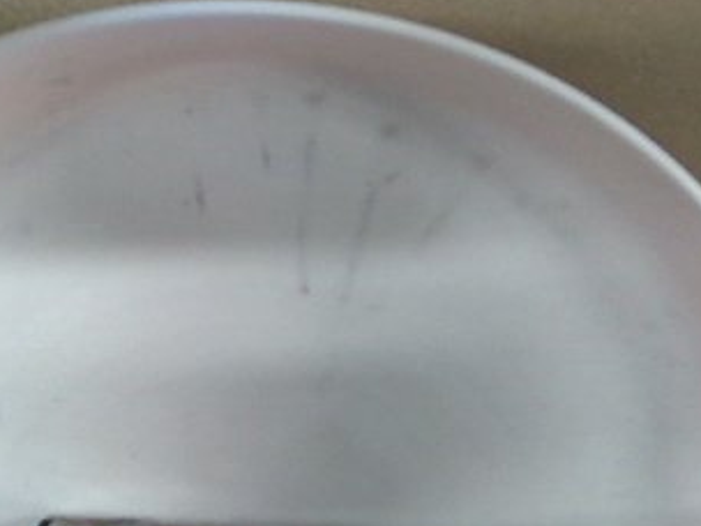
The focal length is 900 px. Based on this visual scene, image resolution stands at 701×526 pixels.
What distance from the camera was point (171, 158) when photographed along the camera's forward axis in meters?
0.128

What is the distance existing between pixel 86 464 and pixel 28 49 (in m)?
0.067

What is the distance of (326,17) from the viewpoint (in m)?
0.111

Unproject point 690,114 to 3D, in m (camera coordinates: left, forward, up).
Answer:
(-0.051, 0.138, 0.022)

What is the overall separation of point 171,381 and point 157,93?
0.147 ft

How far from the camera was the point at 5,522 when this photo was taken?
142mm

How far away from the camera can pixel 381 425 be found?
144 millimetres

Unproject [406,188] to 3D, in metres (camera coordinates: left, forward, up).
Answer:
(-0.008, 0.133, 0.011)

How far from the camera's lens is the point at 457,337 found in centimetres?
14.1

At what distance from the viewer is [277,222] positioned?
133 millimetres

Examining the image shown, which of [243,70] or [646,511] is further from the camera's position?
[646,511]

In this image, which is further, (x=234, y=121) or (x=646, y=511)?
(x=646, y=511)

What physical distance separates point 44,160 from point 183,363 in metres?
0.037

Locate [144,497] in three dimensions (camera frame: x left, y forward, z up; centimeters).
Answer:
(3.4, 14.4, -3.9)

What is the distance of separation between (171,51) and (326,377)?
55 mm

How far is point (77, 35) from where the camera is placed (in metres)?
0.110

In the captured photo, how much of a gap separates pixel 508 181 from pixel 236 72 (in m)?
0.042

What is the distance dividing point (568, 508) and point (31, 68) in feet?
0.359

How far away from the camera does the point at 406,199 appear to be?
0.134m

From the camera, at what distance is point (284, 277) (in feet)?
0.446
